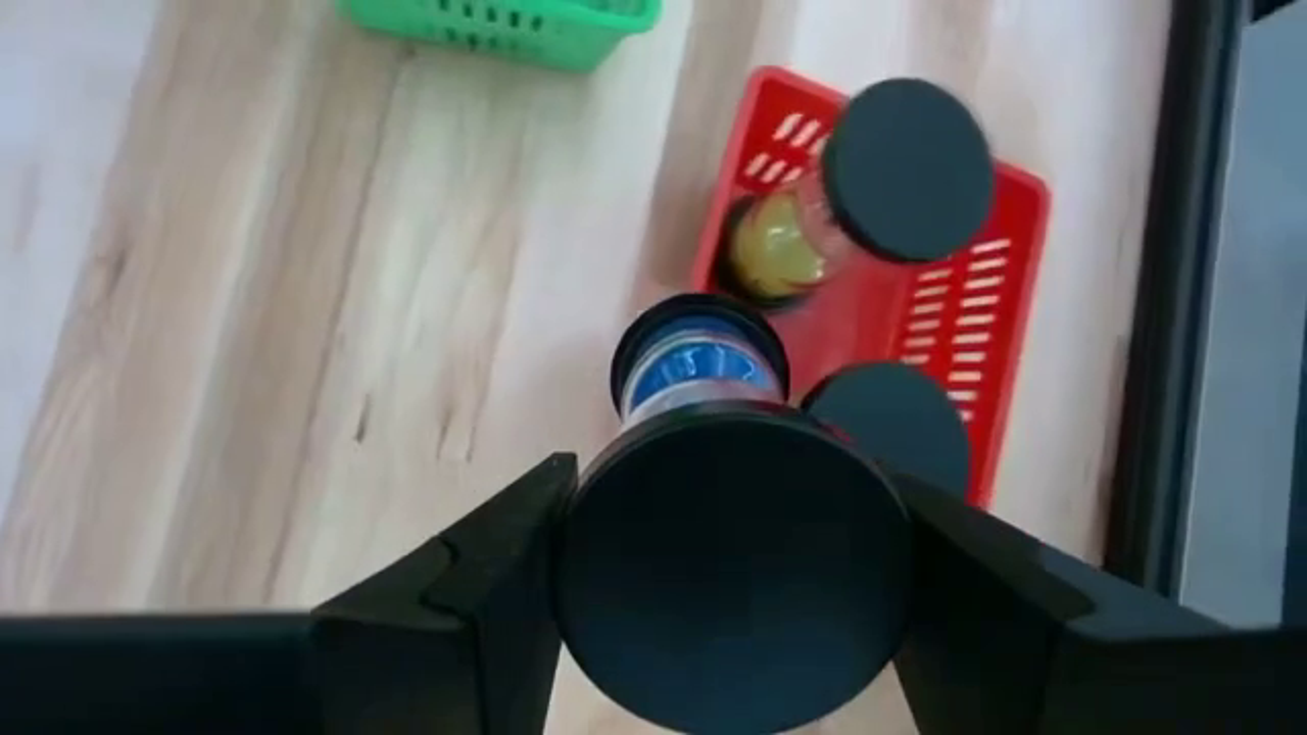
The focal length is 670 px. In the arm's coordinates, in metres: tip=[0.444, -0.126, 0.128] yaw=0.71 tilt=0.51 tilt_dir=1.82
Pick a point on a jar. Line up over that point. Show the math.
Jar: pixel (734, 582)
Spot straight below the gripper: (718, 484)
Offset right in the image ≈ -0.008 m (measured in the arm's xy plane; from this camera angle, the point appears right of the landing spot)
Offset up in the image ≈ -0.011 m
Image right, in the arm's axes = (cos(yaw), sin(yaw)) = (cos(0.71), sin(0.71)) = (0.758, 0.652)
Image up, in the arm's axes = (-sin(yaw), cos(yaw)) = (-0.652, 0.758)
Move = offset right × image right + offset up × image up = -0.008 × (0.758, 0.652) + (-0.011) × (-0.652, 0.758) = (0.001, -0.014) m
Goal = tip + move = (0.444, -0.126) + (0.001, -0.014) = (0.445, -0.140) m
Distance to move = √(0.001² + (-0.014)²) = 0.014 m
Lined up before the move (within 0.02 m)? 0.014 < 0.02, so yes
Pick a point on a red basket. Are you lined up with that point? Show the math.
Red basket: pixel (1001, 268)
Spot straight below the gripper: (718, 484)
Offset right in the image ≈ 0.135 m
Offset up in the image ≈ 0.066 m
Image right, in the arm's axes = (cos(yaw), sin(yaw)) = (cos(0.71), sin(0.71)) = (0.758, 0.652)
Image up, in the arm's axes = (-sin(yaw), cos(yaw)) = (-0.652, 0.758)
Move = offset right × image right + offset up × image up = 0.135 × (0.758, 0.652) + 0.066 × (-0.652, 0.758) = (0.059, 0.138) m
Goal = tip + move = (0.444, -0.126) + (0.059, 0.138) = (0.503, 0.012) m
Distance to move = √(0.059² + 0.138²) = 0.150 m
Lined up (within 0.02 m)? 0.150 ≥ 0.02, so no
